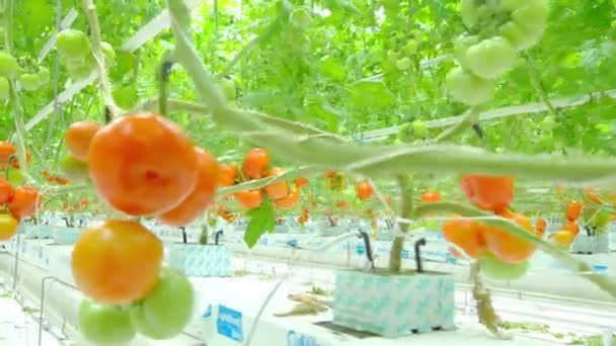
> To pick up the green leaf seen at x=259, y=223, how wide is it across? Report lengths in m.
0.042 meters
> How wide does the tomato seen at x=143, y=164 measure? Report lengths in m.
0.071 meters
> Tell me the distance from the camera to the green tomato seen at x=165, y=307. Report lengths in m.
0.682 meters
